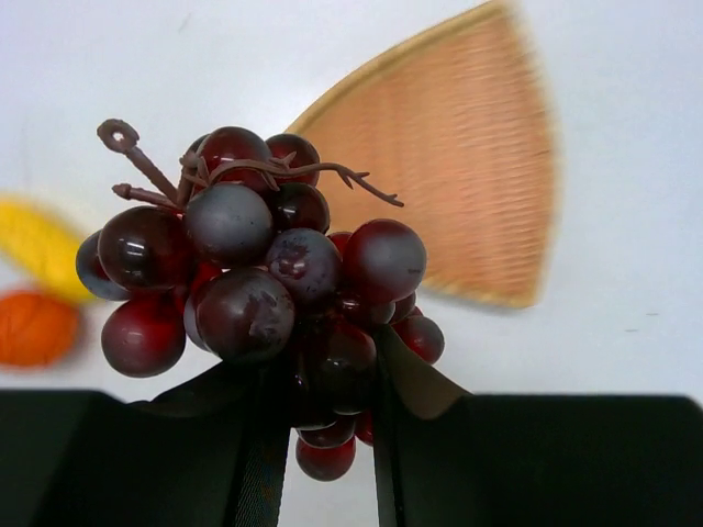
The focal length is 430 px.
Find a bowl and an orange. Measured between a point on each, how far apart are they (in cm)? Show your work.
Bowl: pixel (461, 165), depth ≈ 34.4 cm
Orange: pixel (34, 326), depth ≈ 34.7 cm
Gap in the image plane ≈ 37.0 cm
Depth gap = 34.7 − 34.4 = 0.3 cm
Total distance = √(gap in the image plane² + depth gap²) = √(37.0² + 0.3²) = 37.0 cm
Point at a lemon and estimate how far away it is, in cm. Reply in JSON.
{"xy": [42, 248], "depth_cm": 36.1}
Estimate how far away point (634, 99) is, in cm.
35.4
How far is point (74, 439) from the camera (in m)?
0.04
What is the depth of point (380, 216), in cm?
34.9
